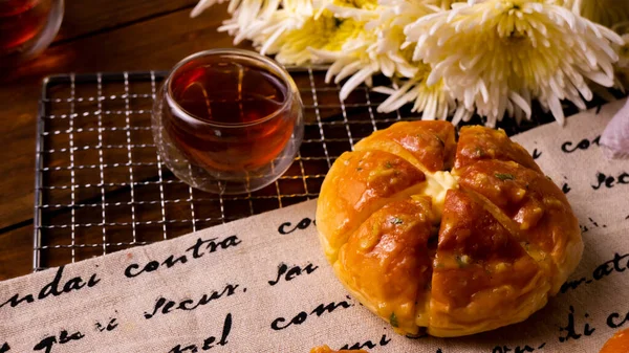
[request] Checking: how far is the glass cup of tea at (228, 120) from the glass cup rim at (241, 54)? No need to be exact.
[reply] 30 mm.
[request] What is the Euclidean distance between pixel (178, 207) and pixel (110, 259)? No need to be exact.
[reply] 47 mm.
[request] What depth does the camera see the glass cup rim at (241, 54) at? No need to be exact.
[reply] 530 mm.
[request] Is the glass cup of tea at (228, 120) in excess of 1000 mm from the lens? (yes/no)
[reply] No.
[request] How far is pixel (42, 257) from me, looking through this camera? No need to be exact.
[reply] 500 mm.
[request] Between pixel (447, 39) and pixel (42, 257), what's the distance? No need to be exact.
[reply] 200 mm.
[request] camera to pixel (447, 39) distance pls
No need to be exact.
[reply] 532 mm.
